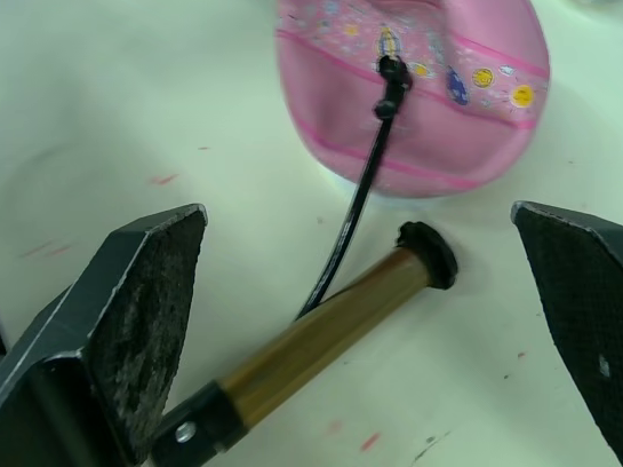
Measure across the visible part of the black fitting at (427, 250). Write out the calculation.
Real span ≈ 4.6 cm
Edges: (405, 223), (453, 281)
Span in the image = √((453 - 405)² + (281 - 223)²) = 75 px
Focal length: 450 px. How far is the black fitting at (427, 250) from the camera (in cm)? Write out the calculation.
Depth = focal length × real span / span in the image = 450 × 4.6 / 75 = 27.6 cm
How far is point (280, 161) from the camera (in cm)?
35.2
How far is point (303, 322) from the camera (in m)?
0.25
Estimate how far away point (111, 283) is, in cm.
6.3
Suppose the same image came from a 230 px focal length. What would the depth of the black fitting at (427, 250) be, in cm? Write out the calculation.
Depth = focal length × real span / span in the image = 230 × 4.6 / 75 = 14.1 cm
